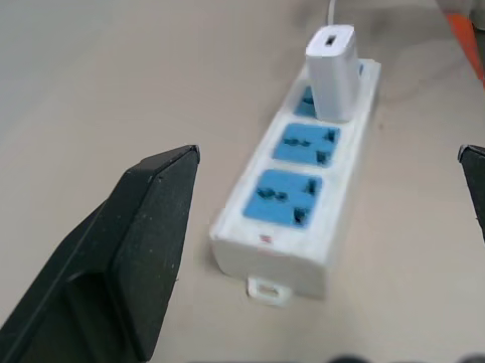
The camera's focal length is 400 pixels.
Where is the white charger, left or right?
right

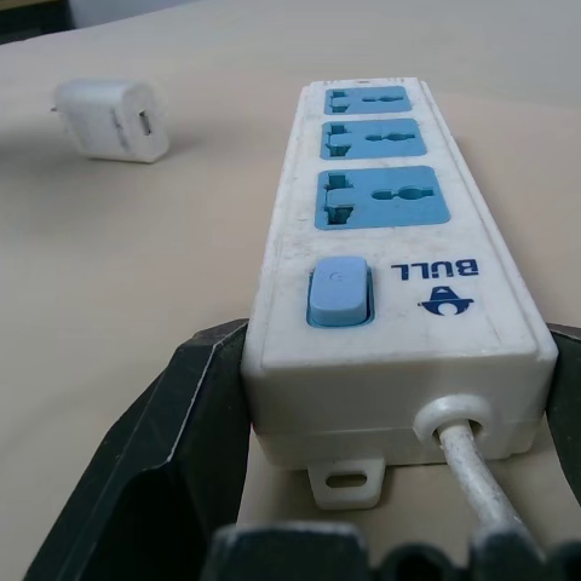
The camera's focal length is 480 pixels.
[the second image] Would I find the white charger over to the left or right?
left

